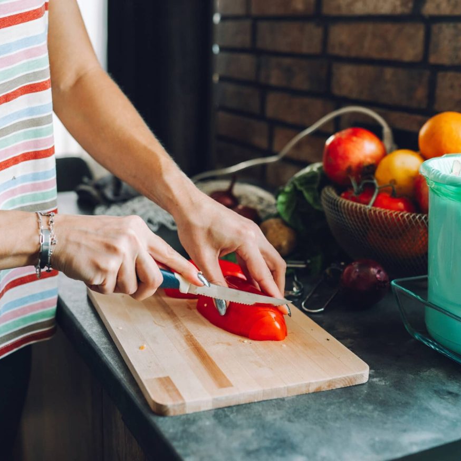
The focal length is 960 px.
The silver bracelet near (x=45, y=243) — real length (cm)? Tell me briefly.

Estimated 6.1 centimetres.

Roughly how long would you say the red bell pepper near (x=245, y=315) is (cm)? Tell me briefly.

Roughly 9.6 centimetres.

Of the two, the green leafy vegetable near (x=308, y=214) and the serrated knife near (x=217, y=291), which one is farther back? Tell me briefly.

The green leafy vegetable, by depth.

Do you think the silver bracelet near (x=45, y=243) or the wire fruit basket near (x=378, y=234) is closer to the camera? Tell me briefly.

the silver bracelet

